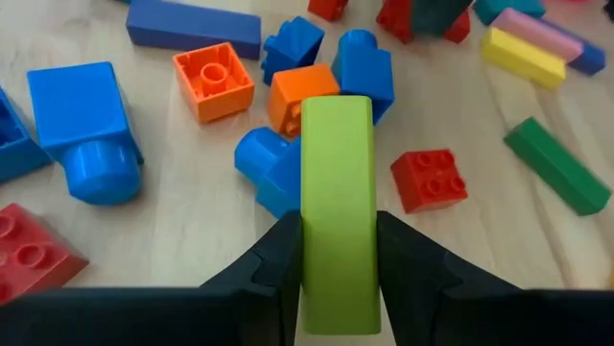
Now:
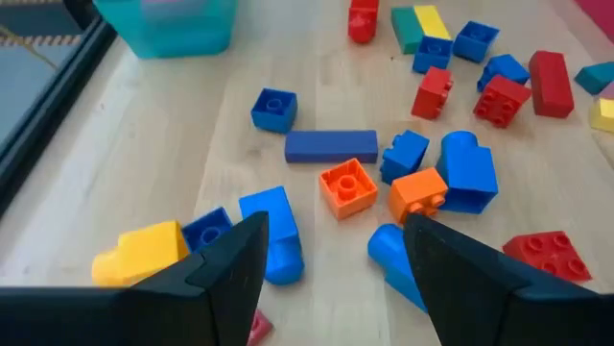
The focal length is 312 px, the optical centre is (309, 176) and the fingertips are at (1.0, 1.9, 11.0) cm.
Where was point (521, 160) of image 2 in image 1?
[418, 78]
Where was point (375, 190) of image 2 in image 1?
[250, 86]
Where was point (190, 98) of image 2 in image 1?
out of view
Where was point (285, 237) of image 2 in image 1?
[107, 134]
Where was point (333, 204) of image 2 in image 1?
[191, 98]
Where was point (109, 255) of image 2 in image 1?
out of view
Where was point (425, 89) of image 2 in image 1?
out of view
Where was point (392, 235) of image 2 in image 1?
[268, 142]
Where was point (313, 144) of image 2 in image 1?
[170, 20]
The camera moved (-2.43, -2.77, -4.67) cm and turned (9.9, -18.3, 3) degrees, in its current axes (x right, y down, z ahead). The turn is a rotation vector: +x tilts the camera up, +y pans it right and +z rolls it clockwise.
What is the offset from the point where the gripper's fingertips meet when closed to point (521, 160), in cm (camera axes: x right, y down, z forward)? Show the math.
In image 1: (418, 78)
Lens distortion: small
Corrected for the turn = (418, 78) rotated by (-9.9, 18.3, -3) degrees = (535, 114)
Parallax in y = 114 − 160 = -46 px
Pixels from centre = 114 − 176 = -62 px
Depth = (focal length × move down − pixels from centre × move ahead) ÷ parallax = (312 × (-2.77) − (-62) × (-4.67)) ÷ (-46) = (-864.24 − 289.54) ÷ (-46) = -1153.78 ÷ (-46) = 25.1 cm
Right of the camera ≈ 17.3 cm
Down from the camera ≈ -1.2 cm
Offset = (right, down, depth) − fingertips = (17.3, -1.2, 25.1) − (1.0, 1.9, 11.0) = (16.3, -3.1, 14.1) cm
Between the fingers? no
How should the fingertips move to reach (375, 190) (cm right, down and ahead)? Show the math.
In image 1: (250, 86)
Lens distortion: small
Corrected for the turn = (250, 86) rotated by (-9.9, 18.3, -3) degrees = (348, 144)
Parallax in y = 144 − 190 = -46 px
Pixels from centre = 144 − 176 = -32 px
Depth = (focal length × move down − pixels from centre × move ahead) ÷ parallax = (312 × (-2.77) − (-32) × (-4.67)) ÷ (-46) = (-864.24 − 149.44) ÷ (-46) = -1013.68 ÷ (-46) = 22.0 cm
Right of the camera = (x − centre x) × depth ÷ focal length = (375 − 309) × 22.0 ÷ 312 = 4.7 cm
Down from the camera = (y − centre y) × depth ÷ focal length = (190 − 176) × 22.0 ÷ 312 = 1.0 cm
Offset = (right, down, depth) − fingertips = (4.7, 1.0, 22.0) − (1.0, 1.9, 11.0) = (3.7, -0.9, 11.0) cm
Between the fingers? no
